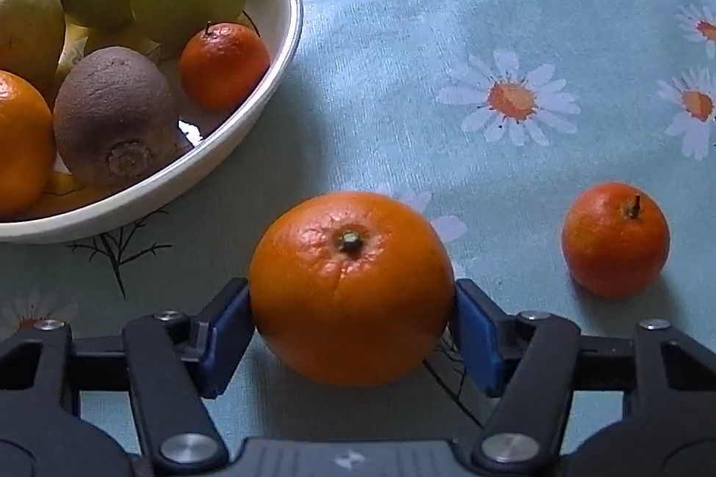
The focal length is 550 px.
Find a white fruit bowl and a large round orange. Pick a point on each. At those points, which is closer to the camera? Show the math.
White fruit bowl: at (273, 9), depth ≈ 23.1 cm
Large round orange: at (350, 280), depth ≈ 11.6 cm
Depths: 11.6 < 23.1
Answer: large round orange
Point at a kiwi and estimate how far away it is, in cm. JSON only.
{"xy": [114, 114], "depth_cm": 17.7}
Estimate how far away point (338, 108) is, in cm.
22.7
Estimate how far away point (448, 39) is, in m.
0.25
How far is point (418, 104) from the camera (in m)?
0.23
